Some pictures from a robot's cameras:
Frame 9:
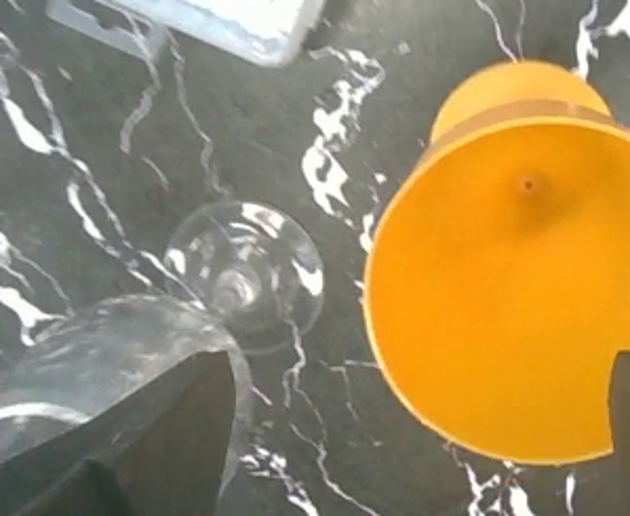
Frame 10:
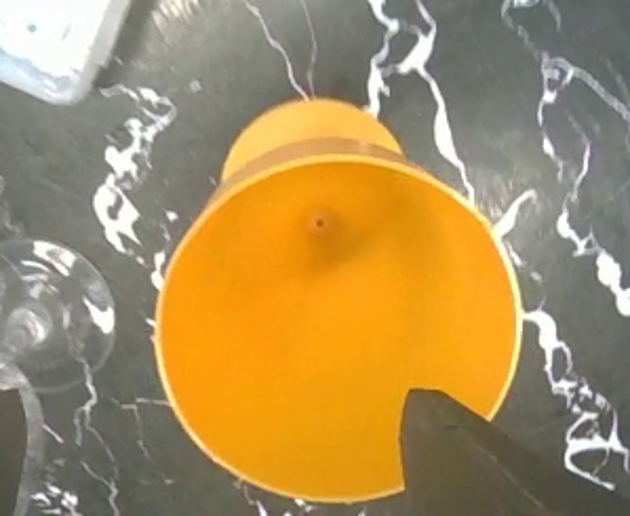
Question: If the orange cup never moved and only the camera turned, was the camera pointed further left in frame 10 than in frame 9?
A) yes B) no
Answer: B

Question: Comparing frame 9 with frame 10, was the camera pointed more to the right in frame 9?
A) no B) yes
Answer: A

